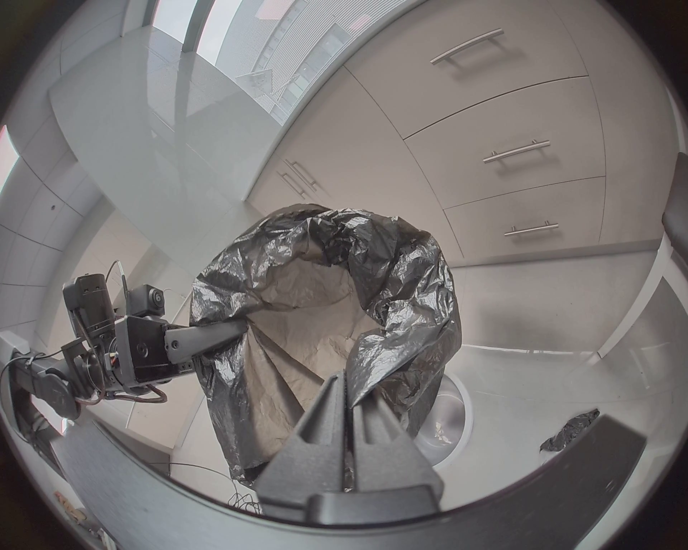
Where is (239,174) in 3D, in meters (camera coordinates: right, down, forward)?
(-0.542, -0.519, 0.801)

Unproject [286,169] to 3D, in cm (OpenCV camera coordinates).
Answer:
(-20.2, -37.4, 57.9)

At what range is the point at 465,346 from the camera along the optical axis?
50.8cm

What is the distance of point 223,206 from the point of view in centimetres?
75.3

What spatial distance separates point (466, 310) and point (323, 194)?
2.153 ft

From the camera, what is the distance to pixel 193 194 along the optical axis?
649mm

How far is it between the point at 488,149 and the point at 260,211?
952mm

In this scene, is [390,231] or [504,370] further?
[504,370]

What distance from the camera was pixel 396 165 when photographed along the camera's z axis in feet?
1.404

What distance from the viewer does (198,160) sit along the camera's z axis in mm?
649

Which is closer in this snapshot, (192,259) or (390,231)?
(390,231)

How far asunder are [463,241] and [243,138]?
118.2cm

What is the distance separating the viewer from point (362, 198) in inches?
22.48

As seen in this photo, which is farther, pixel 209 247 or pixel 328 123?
pixel 209 247

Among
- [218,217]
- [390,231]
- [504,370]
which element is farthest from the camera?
[218,217]

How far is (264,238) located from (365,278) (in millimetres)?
84

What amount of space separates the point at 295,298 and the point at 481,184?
488 millimetres

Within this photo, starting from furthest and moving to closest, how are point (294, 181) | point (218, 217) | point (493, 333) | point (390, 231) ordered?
point (218, 217)
point (294, 181)
point (493, 333)
point (390, 231)

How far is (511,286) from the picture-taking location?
1.633ft

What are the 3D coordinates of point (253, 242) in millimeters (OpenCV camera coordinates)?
(-71, -26, 135)

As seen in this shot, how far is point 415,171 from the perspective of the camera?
0.418m

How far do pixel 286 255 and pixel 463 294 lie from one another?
0.699 m

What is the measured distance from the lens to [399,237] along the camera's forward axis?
124mm
